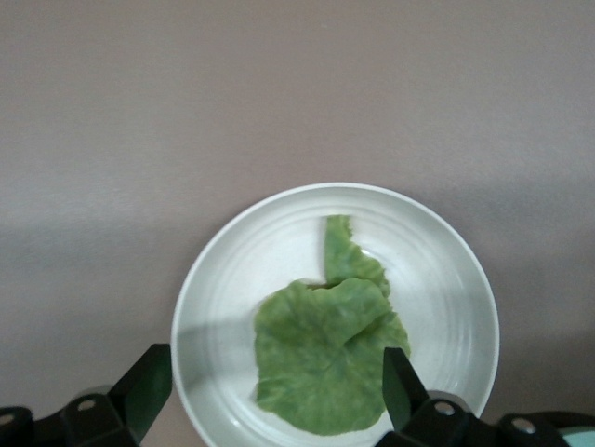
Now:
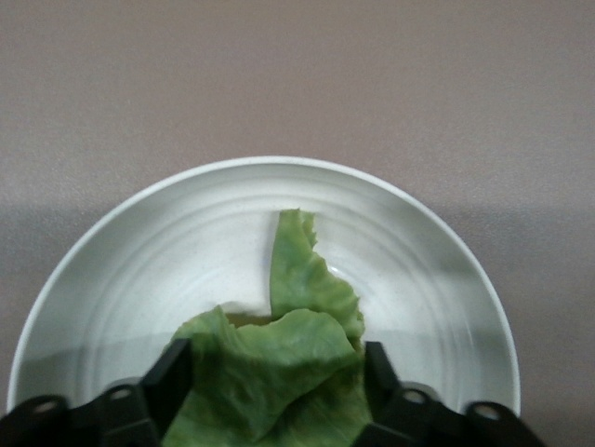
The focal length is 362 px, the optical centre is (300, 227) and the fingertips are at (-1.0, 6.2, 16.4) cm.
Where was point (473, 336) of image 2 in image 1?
[466, 290]
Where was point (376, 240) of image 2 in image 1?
[394, 230]
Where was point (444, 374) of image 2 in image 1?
[448, 318]
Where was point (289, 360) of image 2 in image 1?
[345, 312]
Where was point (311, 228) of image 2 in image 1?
[348, 226]
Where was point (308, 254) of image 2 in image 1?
[348, 244]
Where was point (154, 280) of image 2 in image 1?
[246, 270]
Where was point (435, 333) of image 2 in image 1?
[440, 291]
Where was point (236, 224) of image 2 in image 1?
[298, 227]
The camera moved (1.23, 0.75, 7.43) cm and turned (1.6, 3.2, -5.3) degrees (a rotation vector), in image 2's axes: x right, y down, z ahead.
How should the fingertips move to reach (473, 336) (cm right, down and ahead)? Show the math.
Match in image 1: (466, 290)
Lens distortion: small
Corrected for the turn = (466, 290) rotated by (-1.6, -3.2, 5.3) degrees = (436, 313)
Shift in x = 436 - 473 = -37 px
Pixels from centre = 436 - 300 = 136 px
Depth = (focal length · move right - pixels from centre · move ahead) / shift = (362 · 1.23 - 136 · 7.43) / (-37) = (445.26 - 1010.48) / (-37) = -565.22 / (-37) = 15.3 cm
Right of the camera = (x - centre x) · depth / focal length = (473 - 300) · 15.3 / 362 = 7.3 cm
Down from the camera = (y - centre y) · depth / focal length = (336 - 227) · 15.3 / 362 = 4.6 cm
Offset = (right, down, depth) - fingertips = (7.3, 4.6, 15.3) - (-1.0, 6.2, 16.4) = (8.3, -1.6, -1.1) cm
Is that point where the fingertips would close? no
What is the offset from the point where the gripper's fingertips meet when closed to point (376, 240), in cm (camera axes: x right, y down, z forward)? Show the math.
Match in image 1: (394, 230)
Lens distortion: small
Corrected for the turn = (394, 230) rotated by (-1.6, -3.2, 5.3) degrees = (372, 248)
Shift in y = 248 - 240 = 8 px, too small to triangulate
Estimated depth ≈ 15.1 cm
Right of the camera = (x - centre x) · depth / focal length = (376 - 300) · 15.1 / 362 = 3.2 cm
Down from the camera = (y - centre y) · depth / focal length = (240 - 227) · 15.1 / 362 = 0.5 cm
Offset = (right, down, depth) - fingertips = (3.2, 0.5, 15.1) - (-1.0, 6.2, 16.4) = (4.2, -5.7, -1.3) cm
Is that point where the fingertips would close? no
